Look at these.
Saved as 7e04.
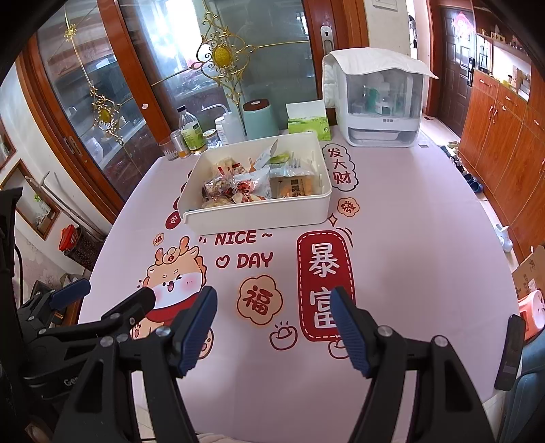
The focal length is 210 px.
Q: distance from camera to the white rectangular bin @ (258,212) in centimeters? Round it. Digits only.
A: 38
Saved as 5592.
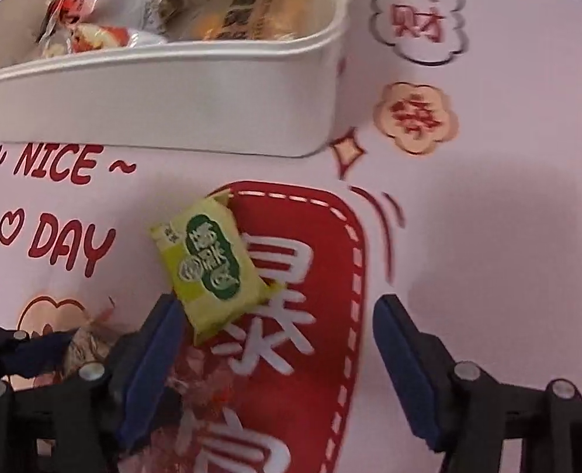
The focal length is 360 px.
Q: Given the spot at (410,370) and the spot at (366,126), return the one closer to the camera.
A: spot at (410,370)
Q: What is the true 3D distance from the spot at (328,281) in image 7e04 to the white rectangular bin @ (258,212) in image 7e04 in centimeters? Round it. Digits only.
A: 18
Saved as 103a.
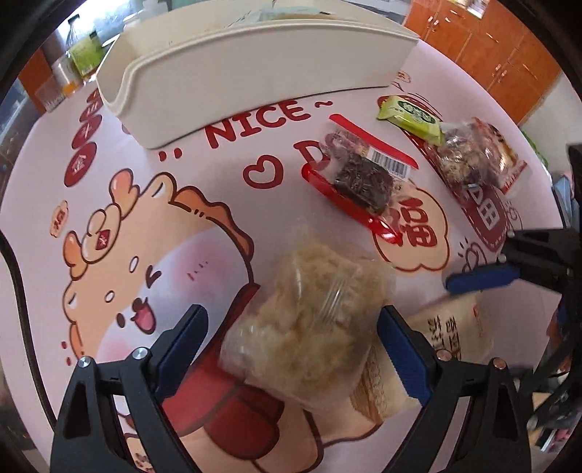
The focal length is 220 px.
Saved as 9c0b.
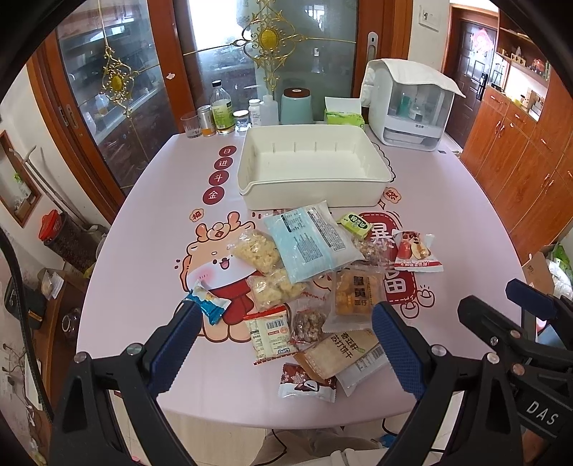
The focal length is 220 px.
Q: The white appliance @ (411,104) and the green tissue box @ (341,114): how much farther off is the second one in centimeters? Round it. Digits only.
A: 12
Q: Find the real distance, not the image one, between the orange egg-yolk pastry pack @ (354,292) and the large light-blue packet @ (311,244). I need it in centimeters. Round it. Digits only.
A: 10
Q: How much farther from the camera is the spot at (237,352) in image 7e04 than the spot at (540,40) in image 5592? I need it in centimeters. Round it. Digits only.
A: 8
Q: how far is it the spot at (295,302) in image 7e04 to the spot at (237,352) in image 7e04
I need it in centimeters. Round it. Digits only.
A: 13
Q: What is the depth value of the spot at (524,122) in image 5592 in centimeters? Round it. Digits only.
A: 19
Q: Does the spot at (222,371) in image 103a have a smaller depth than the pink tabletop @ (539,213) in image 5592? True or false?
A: True.
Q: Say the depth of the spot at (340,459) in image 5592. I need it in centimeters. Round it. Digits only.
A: 14
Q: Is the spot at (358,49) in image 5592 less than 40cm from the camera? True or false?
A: True.
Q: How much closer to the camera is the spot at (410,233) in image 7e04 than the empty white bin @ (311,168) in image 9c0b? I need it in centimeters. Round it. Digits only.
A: 19
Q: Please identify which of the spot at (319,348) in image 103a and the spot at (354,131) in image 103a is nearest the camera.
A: spot at (319,348) in image 103a
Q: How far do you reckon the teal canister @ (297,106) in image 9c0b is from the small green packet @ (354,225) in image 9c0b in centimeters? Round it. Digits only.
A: 45
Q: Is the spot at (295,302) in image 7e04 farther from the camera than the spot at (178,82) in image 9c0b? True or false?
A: False.
